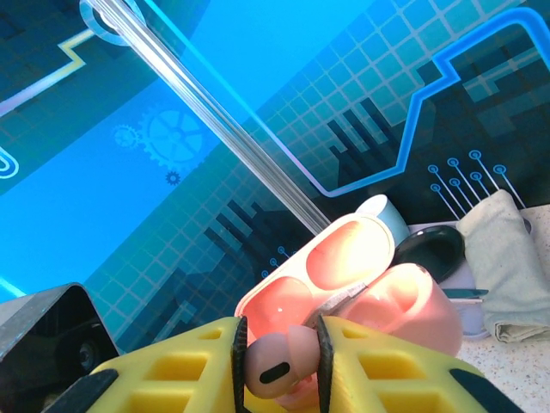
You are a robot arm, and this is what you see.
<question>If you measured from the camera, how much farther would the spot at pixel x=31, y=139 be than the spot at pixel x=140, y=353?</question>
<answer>~52.2 cm</answer>
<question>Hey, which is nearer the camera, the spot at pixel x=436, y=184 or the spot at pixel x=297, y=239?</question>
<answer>The spot at pixel x=436, y=184</answer>
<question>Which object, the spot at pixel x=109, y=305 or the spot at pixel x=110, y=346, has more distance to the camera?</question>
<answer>The spot at pixel x=109, y=305</answer>
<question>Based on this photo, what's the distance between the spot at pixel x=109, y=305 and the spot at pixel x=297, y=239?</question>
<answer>~44.4 cm</answer>
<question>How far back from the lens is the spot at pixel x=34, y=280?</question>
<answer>~55.1 cm</answer>
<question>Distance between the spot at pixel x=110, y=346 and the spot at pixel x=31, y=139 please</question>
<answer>~64.0 cm</answer>
